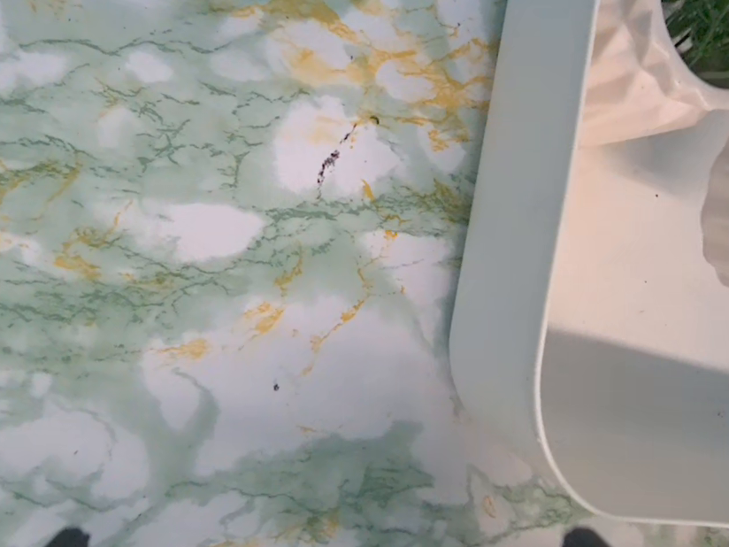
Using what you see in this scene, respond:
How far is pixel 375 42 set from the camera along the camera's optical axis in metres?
0.27

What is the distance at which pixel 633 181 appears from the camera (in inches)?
13.58

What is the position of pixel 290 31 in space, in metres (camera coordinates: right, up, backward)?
(-0.033, 0.100, -0.252)

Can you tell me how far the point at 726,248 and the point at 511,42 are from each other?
4.68 inches

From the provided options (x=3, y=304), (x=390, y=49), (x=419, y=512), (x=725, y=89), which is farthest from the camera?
(x=419, y=512)

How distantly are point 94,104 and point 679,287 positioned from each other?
1.074 ft

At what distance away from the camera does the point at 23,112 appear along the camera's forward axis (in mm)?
208

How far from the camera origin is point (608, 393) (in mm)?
343

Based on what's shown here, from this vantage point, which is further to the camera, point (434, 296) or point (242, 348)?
point (434, 296)

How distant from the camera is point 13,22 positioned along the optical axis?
0.671 ft

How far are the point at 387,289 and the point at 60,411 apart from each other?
0.15 meters

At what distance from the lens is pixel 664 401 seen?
362 mm

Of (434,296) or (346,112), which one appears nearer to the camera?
(346,112)

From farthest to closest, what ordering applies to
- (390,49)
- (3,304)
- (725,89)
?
(390,49) > (725,89) > (3,304)

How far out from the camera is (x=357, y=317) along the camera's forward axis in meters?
0.27

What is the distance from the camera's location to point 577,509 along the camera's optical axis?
13.33 inches

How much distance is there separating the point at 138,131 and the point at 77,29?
4.2 cm

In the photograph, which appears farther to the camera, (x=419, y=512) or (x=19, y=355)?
(x=419, y=512)

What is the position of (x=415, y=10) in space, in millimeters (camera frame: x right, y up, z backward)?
(23, 118, -277)

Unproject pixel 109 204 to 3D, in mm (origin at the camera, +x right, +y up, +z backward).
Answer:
(-101, 26, -224)

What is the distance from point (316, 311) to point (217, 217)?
0.193ft

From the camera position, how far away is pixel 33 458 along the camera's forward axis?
0.22 m

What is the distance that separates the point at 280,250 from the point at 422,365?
88 millimetres
